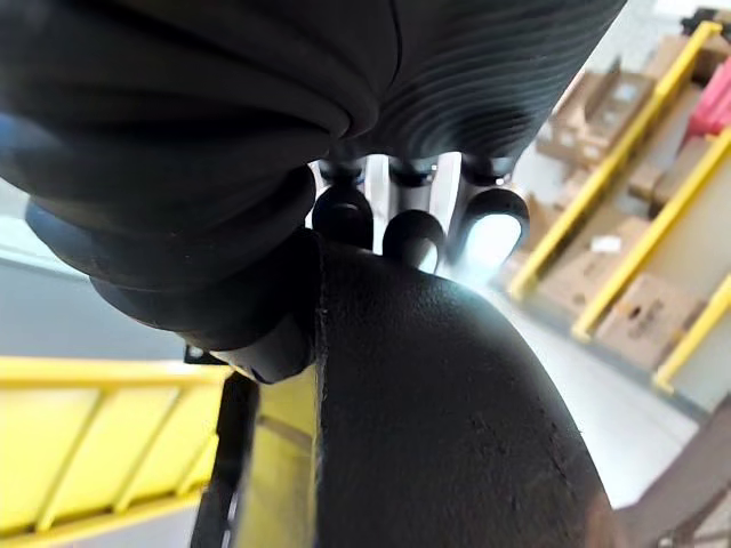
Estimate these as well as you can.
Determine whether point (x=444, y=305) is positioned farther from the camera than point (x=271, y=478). No.
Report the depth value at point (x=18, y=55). 3.3 centimetres.
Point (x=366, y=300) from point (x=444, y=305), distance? 1.9 centimetres.
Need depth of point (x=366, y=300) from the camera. 7.5 centimetres.
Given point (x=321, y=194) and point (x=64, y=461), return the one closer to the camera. Point (x=321, y=194).
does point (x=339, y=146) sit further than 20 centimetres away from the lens No.
